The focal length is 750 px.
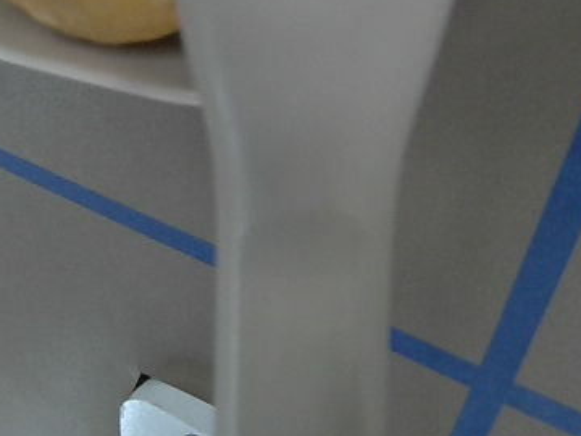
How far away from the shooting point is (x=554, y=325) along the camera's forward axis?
218 mm

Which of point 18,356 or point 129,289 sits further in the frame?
point 18,356

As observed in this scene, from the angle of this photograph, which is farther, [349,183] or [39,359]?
[39,359]

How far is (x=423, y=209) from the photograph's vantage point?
0.216 meters

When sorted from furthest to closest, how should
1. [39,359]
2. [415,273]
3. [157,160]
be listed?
[39,359]
[157,160]
[415,273]

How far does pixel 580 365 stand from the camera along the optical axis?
22.1 cm

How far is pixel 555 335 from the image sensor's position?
0.719 feet

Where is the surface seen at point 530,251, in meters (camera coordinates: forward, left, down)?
(0.208, -0.063, 0.008)

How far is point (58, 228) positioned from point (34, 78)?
7.0 centimetres

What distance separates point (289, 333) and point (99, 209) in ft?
0.617

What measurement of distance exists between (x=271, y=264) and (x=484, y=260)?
11.6cm

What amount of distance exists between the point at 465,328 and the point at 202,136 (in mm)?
100

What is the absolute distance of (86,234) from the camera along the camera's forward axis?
0.978 ft

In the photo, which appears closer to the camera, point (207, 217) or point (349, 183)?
point (349, 183)

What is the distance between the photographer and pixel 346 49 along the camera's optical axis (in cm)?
11.0

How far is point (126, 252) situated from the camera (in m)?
0.292

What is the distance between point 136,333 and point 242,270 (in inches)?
8.40

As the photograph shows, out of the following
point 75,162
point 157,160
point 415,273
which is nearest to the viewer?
point 415,273

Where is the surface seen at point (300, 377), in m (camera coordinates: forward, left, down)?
(0.113, -0.001, 0.023)

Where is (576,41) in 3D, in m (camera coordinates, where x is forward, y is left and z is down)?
(0.172, -0.064, -0.040)

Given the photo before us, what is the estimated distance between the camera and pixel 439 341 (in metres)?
0.241

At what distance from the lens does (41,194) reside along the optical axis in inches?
11.76

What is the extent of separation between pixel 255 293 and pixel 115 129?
0.159 metres
